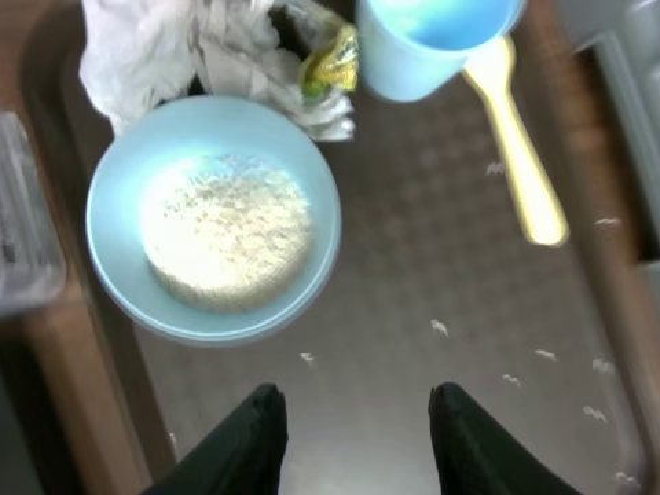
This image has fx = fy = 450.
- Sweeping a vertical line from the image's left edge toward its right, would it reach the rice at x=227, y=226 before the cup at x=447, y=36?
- Yes.
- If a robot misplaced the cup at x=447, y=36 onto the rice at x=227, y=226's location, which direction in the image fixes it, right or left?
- Right.
